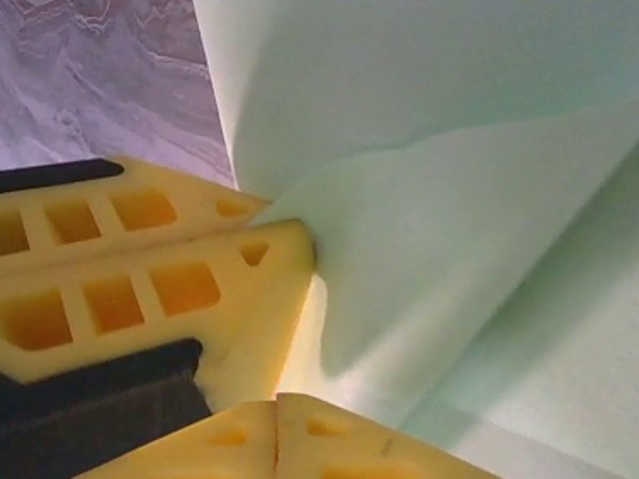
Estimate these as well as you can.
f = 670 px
- In this image, is the point at (301,245) over 8 centimetres away from the camera?
A: Yes B: No
- A
- Is the camera closer to the point at (471,99) than to the point at (121,89)?
A: No B: Yes
- B
- Is the camera more than 6 centimetres away from the point at (592,192)?
A: No B: Yes
- B
- how far away is the point at (143,106) from the camera in this shot
A: 16.1 centimetres B: 9.3 centimetres C: 27.8 centimetres
- A
